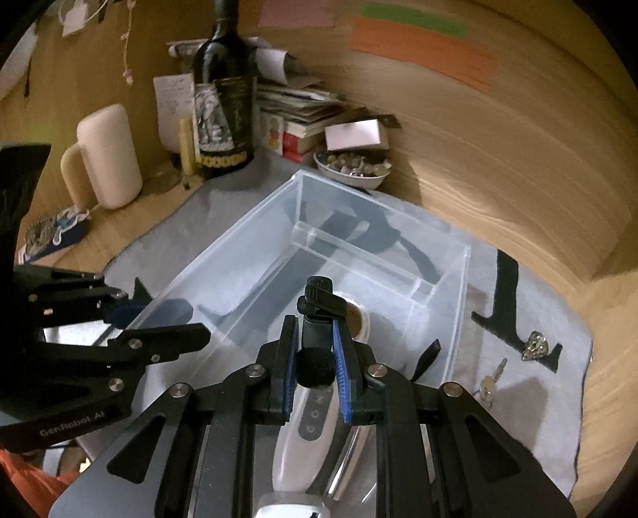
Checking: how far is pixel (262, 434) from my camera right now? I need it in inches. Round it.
5in
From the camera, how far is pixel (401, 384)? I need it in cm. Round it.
7cm
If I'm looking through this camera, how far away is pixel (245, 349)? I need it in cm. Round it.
18cm
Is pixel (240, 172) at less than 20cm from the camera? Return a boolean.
false
